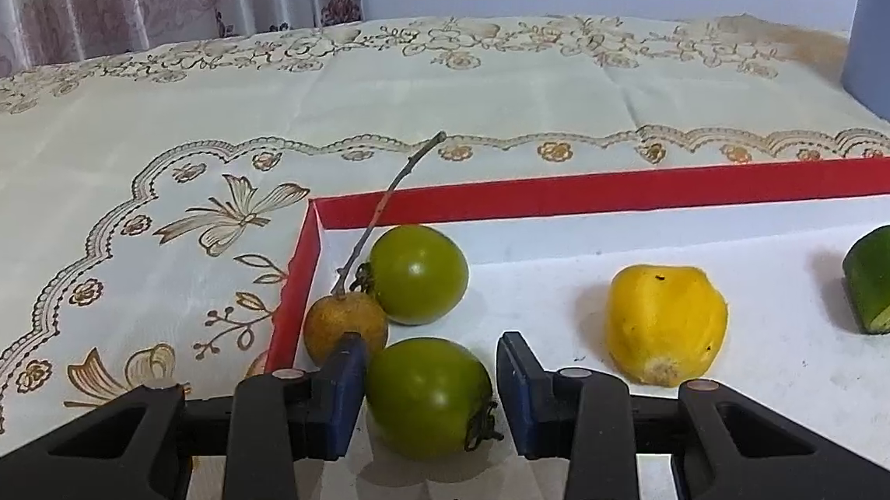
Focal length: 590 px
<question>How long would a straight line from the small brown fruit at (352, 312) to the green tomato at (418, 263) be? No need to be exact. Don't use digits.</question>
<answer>three centimetres</answer>
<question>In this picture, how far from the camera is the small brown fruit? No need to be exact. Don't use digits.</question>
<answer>eighteen centimetres</answer>
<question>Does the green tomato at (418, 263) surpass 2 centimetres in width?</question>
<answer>yes</answer>
